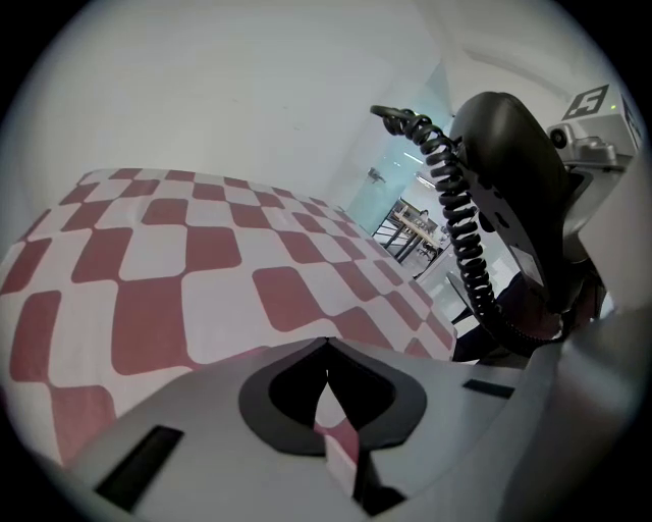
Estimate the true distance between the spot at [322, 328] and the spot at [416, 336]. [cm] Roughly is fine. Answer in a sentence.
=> The spot at [322, 328] and the spot at [416, 336] sit about 18 cm from each other.
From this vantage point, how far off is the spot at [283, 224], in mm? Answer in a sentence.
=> The spot at [283, 224] lies at roughly 291 mm from the camera.
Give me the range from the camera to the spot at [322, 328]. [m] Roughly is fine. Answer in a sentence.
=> The z-distance from the camera to the spot at [322, 328] is 0.16 m.
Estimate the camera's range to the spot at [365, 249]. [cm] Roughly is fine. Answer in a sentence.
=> The camera sees the spot at [365, 249] at a depth of 40 cm.
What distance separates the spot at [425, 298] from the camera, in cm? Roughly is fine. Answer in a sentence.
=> The camera is separated from the spot at [425, 298] by 36 cm.
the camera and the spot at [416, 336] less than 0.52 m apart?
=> yes
